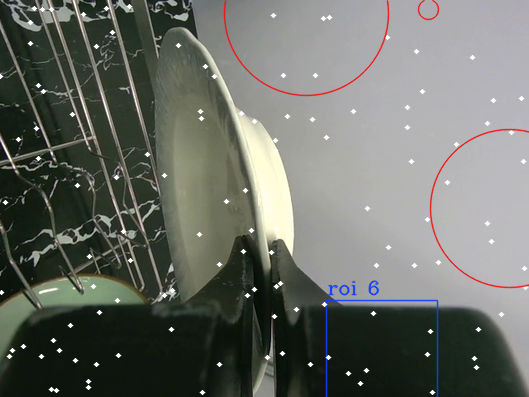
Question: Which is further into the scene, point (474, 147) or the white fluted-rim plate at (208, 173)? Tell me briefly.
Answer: Point (474, 147), by depth.

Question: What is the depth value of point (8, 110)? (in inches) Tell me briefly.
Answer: Point (8, 110) sits about 10.0 in away.

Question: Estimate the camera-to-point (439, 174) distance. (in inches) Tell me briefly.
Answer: Point (439, 174) sits about 13.9 in away.

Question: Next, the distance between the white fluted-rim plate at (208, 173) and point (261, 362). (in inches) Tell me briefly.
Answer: Looks like 5.6 in.

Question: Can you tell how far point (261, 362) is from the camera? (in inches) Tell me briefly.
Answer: The depth is 3.8 in.

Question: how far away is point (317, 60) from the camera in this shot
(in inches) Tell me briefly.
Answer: Maybe 14.4 in.

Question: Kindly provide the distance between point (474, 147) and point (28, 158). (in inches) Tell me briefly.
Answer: Around 16.4 in, point to point.

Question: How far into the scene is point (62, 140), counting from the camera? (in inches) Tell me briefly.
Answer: Looks like 11.5 in.

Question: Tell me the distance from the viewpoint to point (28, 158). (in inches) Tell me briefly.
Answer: Looks like 10.6 in.

